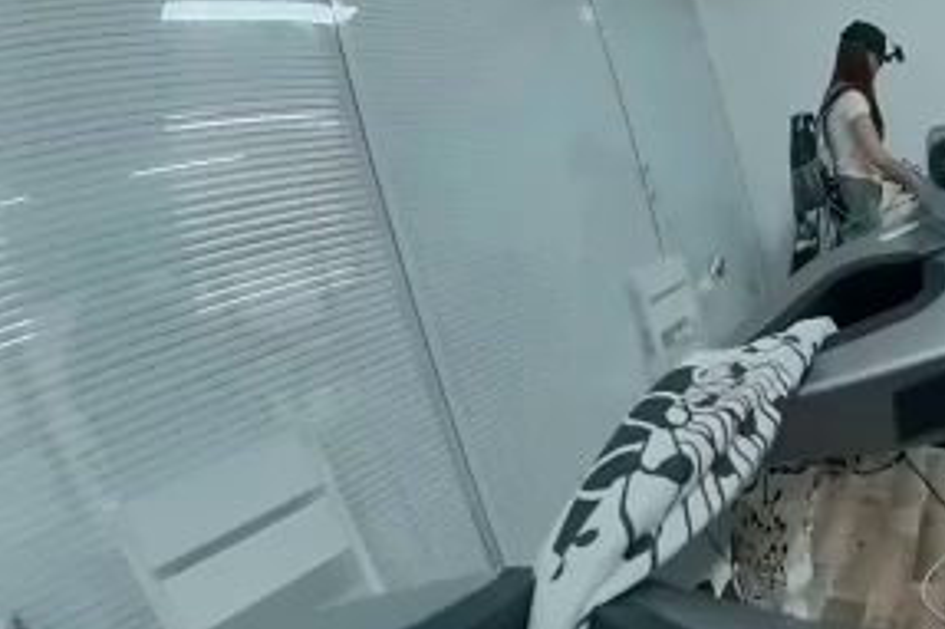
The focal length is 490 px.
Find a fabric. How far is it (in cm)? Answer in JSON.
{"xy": [679, 456], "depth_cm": 9.6}
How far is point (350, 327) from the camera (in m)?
0.97
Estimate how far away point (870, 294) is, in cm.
15.6
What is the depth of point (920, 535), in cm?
110.8
